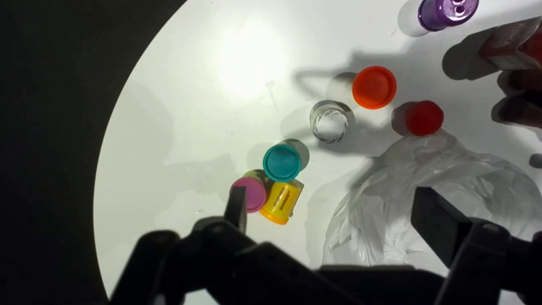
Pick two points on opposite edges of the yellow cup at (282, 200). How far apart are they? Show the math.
Actual size ≈ 4.0 cm
Endpoints: (268, 193), (294, 206)
Size in pixels = √((294 − 268)² + (206 − 193)²) = 29 px
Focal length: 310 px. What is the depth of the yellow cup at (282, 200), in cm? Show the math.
Distance from the camera = focal length × actual size ÷ size in pixels = 310 × 4.0 ÷ 29 = 42.8 cm
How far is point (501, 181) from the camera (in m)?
0.415
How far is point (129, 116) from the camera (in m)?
0.475
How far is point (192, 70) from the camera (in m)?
0.445
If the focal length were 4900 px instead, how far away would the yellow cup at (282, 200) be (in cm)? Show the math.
Distance from the camera = focal length × actual size ÷ size in pixels = 4900 × 4.0 ÷ 29 = 675.9 cm
